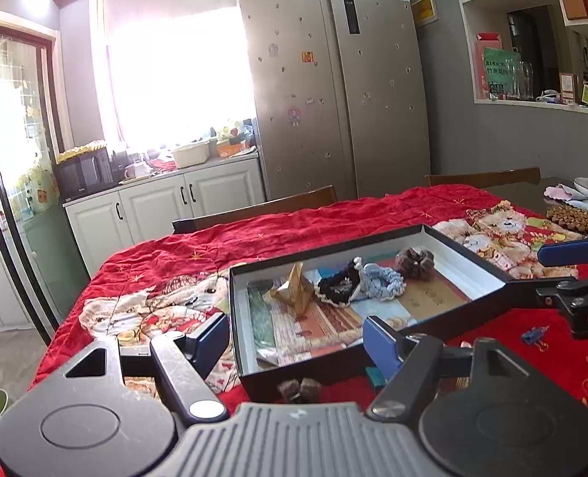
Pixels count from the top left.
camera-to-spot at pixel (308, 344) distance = 0.32 metres
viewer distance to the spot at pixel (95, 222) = 1.77 metres
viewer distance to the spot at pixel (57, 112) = 1.72 metres
